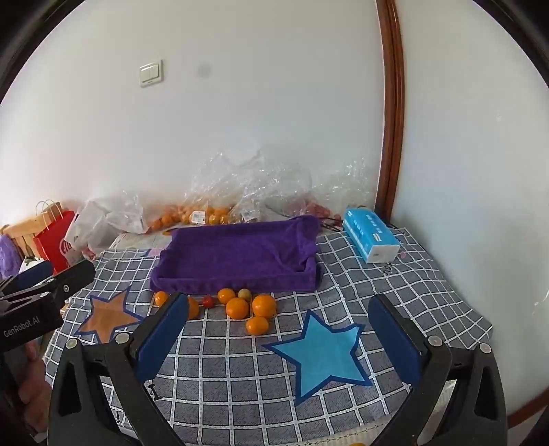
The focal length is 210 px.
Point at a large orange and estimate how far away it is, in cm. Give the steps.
Position in the image: (264, 305)
Edges: (252, 306), (276, 306)
Size in pixels = 276 - 252 = 24 px
Physical size ≈ 4.0 cm
Distance from the camera = focal length * physical size / size in pixels = 210 * 4.0 / 24 = 35.0 cm
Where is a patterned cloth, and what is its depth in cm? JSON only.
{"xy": [220, 387], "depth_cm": 23.5}
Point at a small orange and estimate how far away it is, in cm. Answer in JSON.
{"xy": [237, 307], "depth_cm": 34.0}
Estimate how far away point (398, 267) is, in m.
0.433
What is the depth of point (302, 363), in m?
0.270
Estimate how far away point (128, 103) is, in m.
0.478
